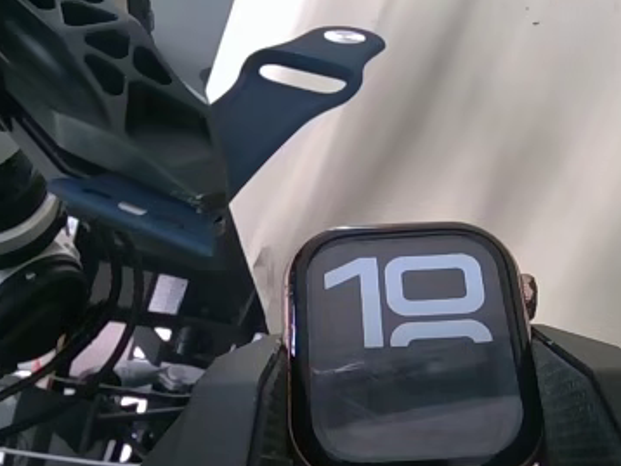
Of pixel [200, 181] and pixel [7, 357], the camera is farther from pixel [7, 357].
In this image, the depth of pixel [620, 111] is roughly 6.5 inches.
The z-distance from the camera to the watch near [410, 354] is 3.6 inches.
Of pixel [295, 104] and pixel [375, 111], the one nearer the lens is pixel [295, 104].
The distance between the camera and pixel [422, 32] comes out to 11.2 inches.
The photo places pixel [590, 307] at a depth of 6.2 inches.
